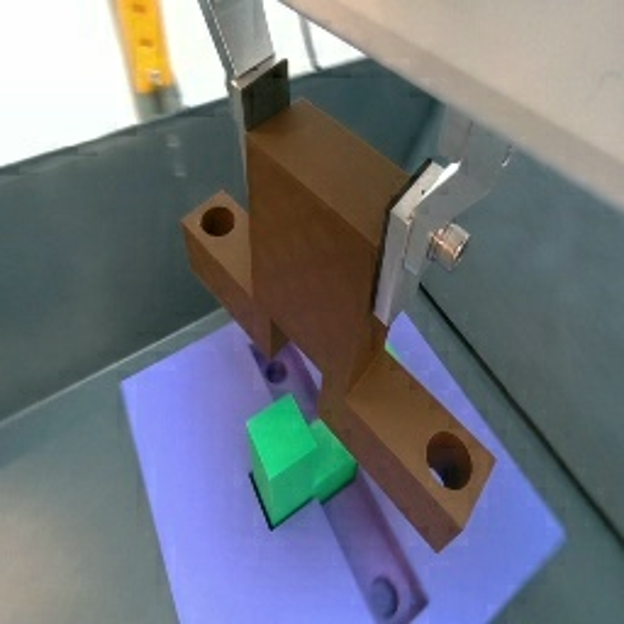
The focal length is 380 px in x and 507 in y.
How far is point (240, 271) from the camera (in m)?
0.199
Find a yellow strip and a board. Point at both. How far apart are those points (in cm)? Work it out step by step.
Yellow strip: at (147, 49), depth ≈ 32.1 cm
Board: at (196, 478), depth ≈ 25.5 cm
Difference in the image plane ≈ 25.9 cm
Depth difference = 32.1 - 25.5 = 6.6 cm
Distance = sqrt(difference in the image plane^2 + depth difference^2) = sqrt(25.9^2 + 6.6^2) = 26.7 cm
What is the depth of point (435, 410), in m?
0.169
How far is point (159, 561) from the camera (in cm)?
27.8
